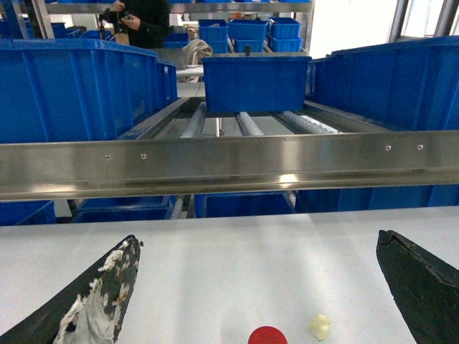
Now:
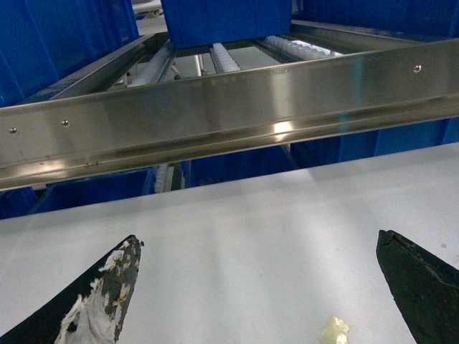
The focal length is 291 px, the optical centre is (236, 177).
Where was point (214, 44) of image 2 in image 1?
[241, 112]
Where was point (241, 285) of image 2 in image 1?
[251, 287]
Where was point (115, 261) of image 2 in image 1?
on the gripper
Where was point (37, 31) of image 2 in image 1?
[129, 94]
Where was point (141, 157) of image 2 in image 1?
[188, 186]
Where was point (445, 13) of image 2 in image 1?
[410, 114]
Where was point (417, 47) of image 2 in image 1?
[388, 133]
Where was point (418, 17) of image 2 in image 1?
[394, 113]
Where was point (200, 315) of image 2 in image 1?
[220, 303]
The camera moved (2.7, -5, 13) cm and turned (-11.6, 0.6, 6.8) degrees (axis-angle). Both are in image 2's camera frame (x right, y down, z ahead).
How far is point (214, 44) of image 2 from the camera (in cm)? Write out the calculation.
In image 1: (241, 112)
Lens distortion: small
Corrected for the turn = (241, 112) rotated by (11.6, -0.6, -6.8) degrees = (226, 46)
Parallax in x = 226 - 214 = 12 px
Pixels from centre = 226 - 236 = -10 px
Depth = (focal length * move right - pixels from centre * move ahead) / parallax = (291 * 2.7 - (-10) * 13) / 12 = (785.7 - (-130)) / 12 = 915.7 / 12 = 76.3 cm
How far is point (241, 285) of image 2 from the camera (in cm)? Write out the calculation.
In image 1: (251, 287)
Lens distortion: small
Corrected for the turn = (251, 287) rotated by (11.6, -0.6, -6.8) degrees = (256, 222)
Parallax in y = 222 - 285 = -63 px
Pixels from centre = 222 - 177 = 45 px
Depth = (focal length * move down - pixels from centre * move ahead) / parallax = (291 * (-5) - 45 * 13) / (-63) = (-1455 - 585) / (-63) = -2040 / (-63) = 32.4 cm
